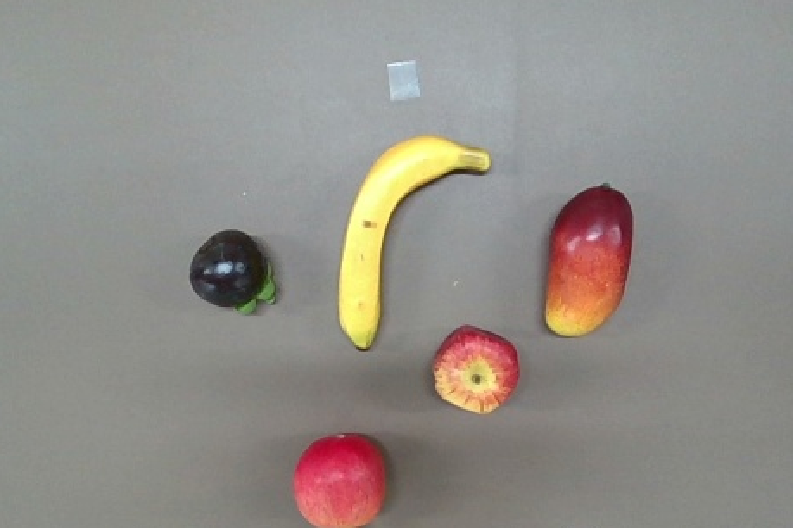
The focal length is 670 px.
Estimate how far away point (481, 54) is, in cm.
54.1
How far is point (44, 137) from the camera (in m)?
0.562
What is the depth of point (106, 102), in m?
0.557
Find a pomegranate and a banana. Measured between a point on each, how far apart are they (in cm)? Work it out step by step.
Pomegranate: pixel (342, 471), depth ≈ 53.0 cm
Banana: pixel (415, 161), depth ≈ 52.6 cm
Offset in the image plane ≈ 25.2 cm
Depth offset = 53.0 - 52.6 = 0.4 cm
Distance = sqrt(offset in the image plane^2 + depth offset^2) = sqrt(25.2^2 + 0.4^2) = 25.2 cm
